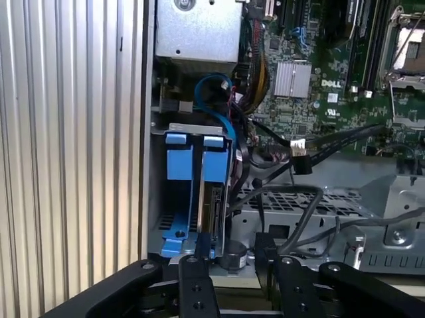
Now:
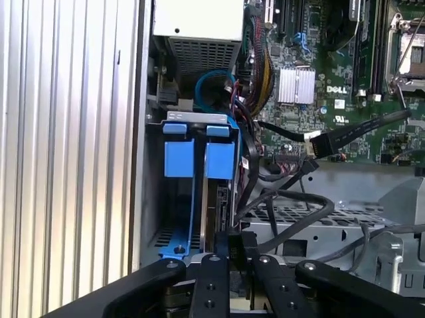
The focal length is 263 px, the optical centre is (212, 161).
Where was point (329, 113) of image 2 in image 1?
[321, 107]
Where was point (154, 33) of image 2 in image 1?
[157, 54]
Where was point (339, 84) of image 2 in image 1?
[334, 78]
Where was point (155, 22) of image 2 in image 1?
[158, 42]
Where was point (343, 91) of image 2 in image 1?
[337, 85]
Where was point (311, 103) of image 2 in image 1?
[305, 96]
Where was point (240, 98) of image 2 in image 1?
[237, 96]
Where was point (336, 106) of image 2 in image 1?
[329, 100]
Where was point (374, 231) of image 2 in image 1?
[346, 223]
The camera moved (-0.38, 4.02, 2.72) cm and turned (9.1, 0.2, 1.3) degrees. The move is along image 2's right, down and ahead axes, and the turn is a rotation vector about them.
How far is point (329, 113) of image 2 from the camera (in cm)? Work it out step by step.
Same point in image 1: (321, 107)
Lens distortion: small
Without the rotation = (321, 107) rotated by (-9.1, -0.2, -1.3) degrees = (317, 147)
Shift in y = 147 - 113 = 34 px
Pixels from centre = 147 - 161 = -14 px
Depth = (focal length · move down - pixels from centre · move ahead) / shift = (263 · 4.02 - (-14) · 2.72) / 34 = (1057.26 - (-38.08)) / 34 = 1095.34 / 34 = 32.2 cm
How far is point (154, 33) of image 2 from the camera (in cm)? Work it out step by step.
Same point in image 1: (157, 54)
Lens distortion: small
Without the rotation = (157, 54) rotated by (-9.1, -0.2, -1.3) degrees = (157, 101)
Shift in y = 101 - 33 = 68 px
Pixels from centre = 101 - 161 = -60 px
Depth = (focal length · move down - pixels from centre · move ahead) / shift = (263 · 4.02 - (-60) · 2.72) / 68 = (1057.26 - (-163.2)) / 68 = 1220.46 / 68 = 17.9 cm
